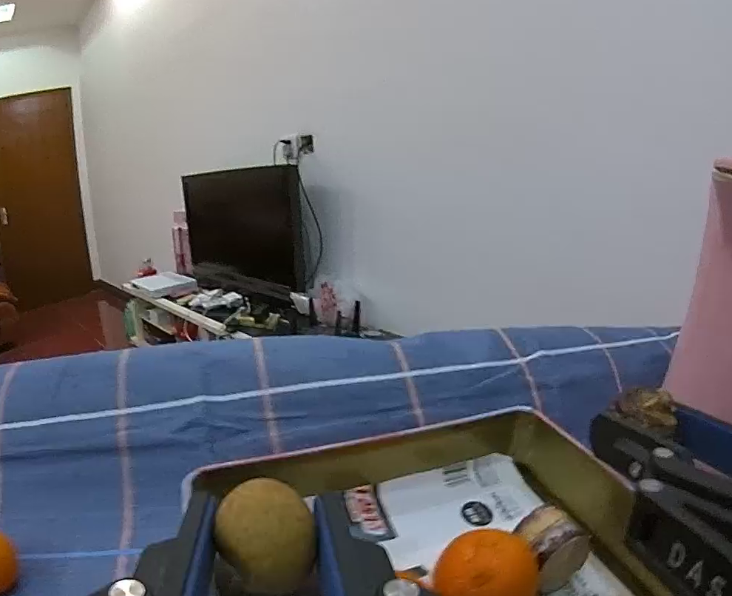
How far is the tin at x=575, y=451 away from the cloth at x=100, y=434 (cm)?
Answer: 27 centimetres.
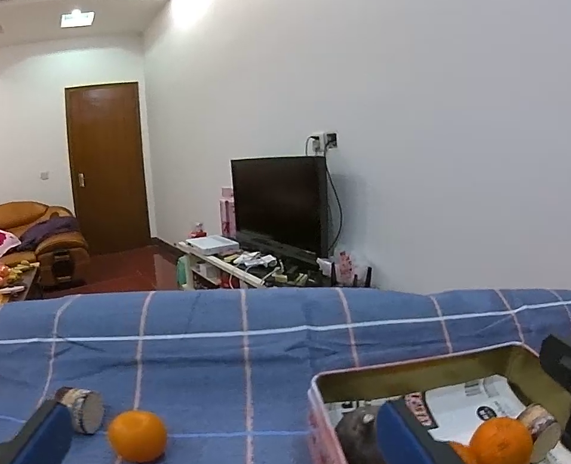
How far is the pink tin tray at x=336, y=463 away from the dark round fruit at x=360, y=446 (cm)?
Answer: 2 centimetres.
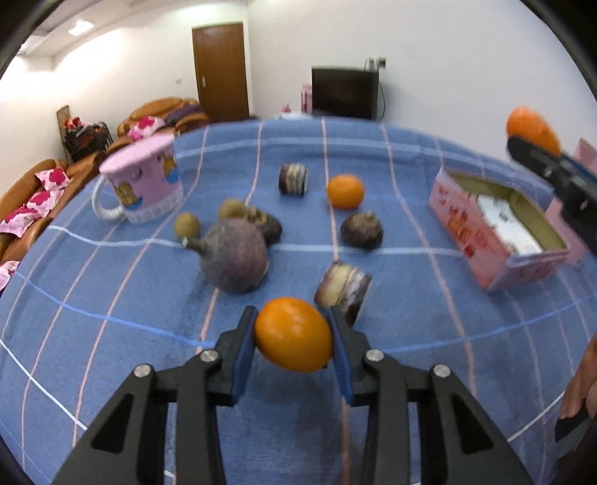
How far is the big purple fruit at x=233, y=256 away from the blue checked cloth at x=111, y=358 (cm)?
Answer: 12 centimetres.
